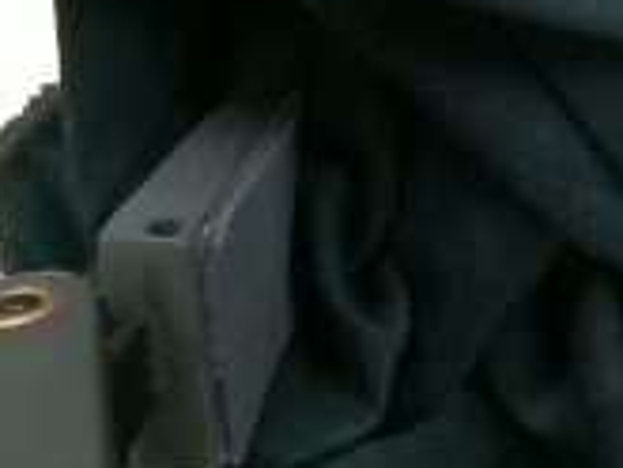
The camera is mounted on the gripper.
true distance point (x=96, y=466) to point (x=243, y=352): 2.7 cm
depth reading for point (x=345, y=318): 9.7 cm
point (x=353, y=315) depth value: 9.7 cm
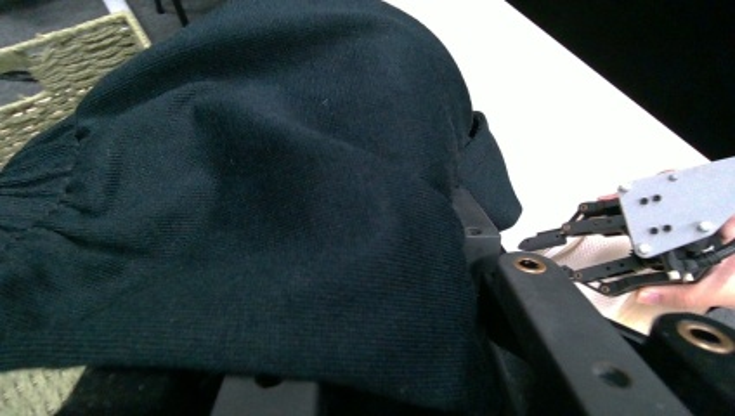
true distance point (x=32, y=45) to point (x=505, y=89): 49.0 cm
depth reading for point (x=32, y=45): 30.2 cm
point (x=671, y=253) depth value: 24.9 cm
